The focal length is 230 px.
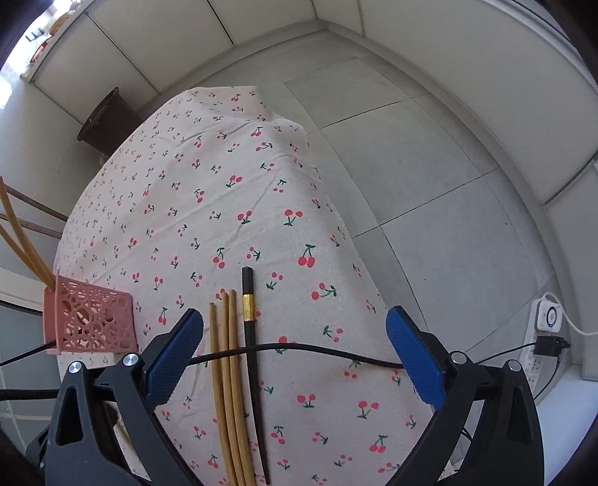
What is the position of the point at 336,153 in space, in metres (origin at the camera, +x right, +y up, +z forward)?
(0.096, 0.219, 0.502)

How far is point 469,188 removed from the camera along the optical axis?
38.9 centimetres

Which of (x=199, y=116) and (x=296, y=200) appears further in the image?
(x=199, y=116)

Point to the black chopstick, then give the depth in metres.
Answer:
(254, 359), 0.157 metres

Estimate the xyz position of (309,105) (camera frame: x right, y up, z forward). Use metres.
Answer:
(0.042, 0.410, 0.576)

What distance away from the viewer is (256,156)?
21.6 centimetres

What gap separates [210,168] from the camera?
230 mm

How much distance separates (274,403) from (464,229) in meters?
0.452

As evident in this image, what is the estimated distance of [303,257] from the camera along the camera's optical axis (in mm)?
171

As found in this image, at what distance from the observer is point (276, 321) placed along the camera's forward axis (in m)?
0.163

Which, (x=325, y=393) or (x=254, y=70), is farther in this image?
(x=254, y=70)

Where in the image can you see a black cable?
(299,346)

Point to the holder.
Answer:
[90, 322]

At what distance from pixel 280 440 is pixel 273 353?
0.077m

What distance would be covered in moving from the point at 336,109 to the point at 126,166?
20.78 inches

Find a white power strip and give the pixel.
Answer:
(544,333)

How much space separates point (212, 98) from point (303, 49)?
2.397 ft

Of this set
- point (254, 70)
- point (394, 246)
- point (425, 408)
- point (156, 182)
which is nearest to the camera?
point (425, 408)

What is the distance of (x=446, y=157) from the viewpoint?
423 millimetres

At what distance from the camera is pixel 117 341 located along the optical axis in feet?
0.560

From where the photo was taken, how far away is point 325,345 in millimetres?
147
